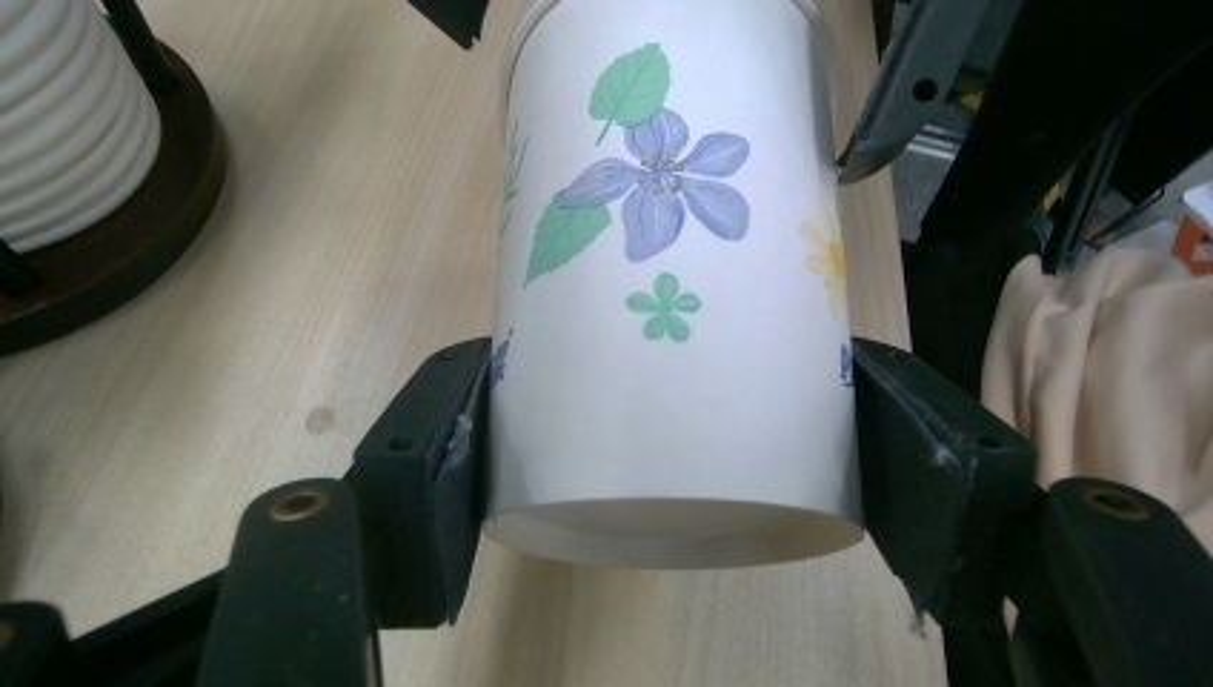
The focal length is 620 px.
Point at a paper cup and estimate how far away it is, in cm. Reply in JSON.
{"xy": [676, 396], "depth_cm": 6.6}
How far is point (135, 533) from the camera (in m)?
0.124
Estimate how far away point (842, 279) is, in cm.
8.3
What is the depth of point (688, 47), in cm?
7.9
